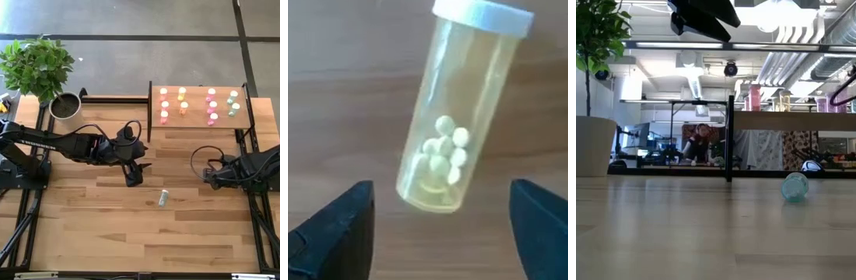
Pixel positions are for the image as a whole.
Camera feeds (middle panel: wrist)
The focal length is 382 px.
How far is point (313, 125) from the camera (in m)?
0.141
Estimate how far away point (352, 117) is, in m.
0.138
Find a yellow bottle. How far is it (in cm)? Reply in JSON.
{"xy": [456, 100], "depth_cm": 11.9}
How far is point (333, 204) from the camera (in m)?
0.087
